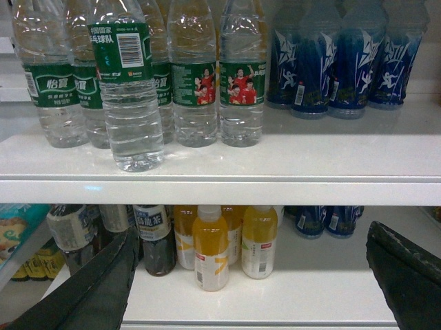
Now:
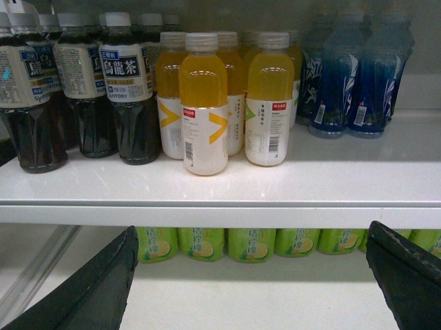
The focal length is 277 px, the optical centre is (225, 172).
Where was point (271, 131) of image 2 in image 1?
[260, 260]
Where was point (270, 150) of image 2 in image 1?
[260, 271]
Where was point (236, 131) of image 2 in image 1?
[234, 250]
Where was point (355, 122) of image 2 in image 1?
[330, 226]
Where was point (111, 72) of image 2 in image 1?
[142, 223]
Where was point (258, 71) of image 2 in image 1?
[251, 218]
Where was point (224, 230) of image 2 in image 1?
hidden
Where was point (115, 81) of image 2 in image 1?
[145, 228]
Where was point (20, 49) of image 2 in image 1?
[78, 213]
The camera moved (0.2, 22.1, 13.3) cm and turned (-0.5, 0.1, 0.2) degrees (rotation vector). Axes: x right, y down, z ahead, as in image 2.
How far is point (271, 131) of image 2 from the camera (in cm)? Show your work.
Same point in image 1: (260, 260)
Lens distortion: small
Corrected for the turn = (260, 260) rotated by (0.5, -0.1, -0.2) degrees = (260, 257)
Shift in y = 257 - 131 = 126 px
Pixels from centre = 257 - 172 = 85 px
Depth = (focal length * move down - pixels from centre * move ahead) / shift = (277 * 22.1 - 85 * 13.3) / 126 = (6121.7 - 1130.5) / 126 = 4991.2 / 126 = 39.6 cm
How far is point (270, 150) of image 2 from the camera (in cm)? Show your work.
Same point in image 1: (260, 271)
Lens distortion: small
Corrected for the turn = (260, 271) rotated by (0.5, -0.1, -0.2) degrees = (260, 268)
Shift in y = 268 - 150 = 118 px
Pixels from centre = 268 - 172 = 96 px
Depth = (focal length * move down - pixels from centre * move ahead) / shift = (277 * 22.1 - 96 * 13.3) / 118 = (6121.7 - 1276.8) / 118 = 4844.9 / 118 = 41.1 cm
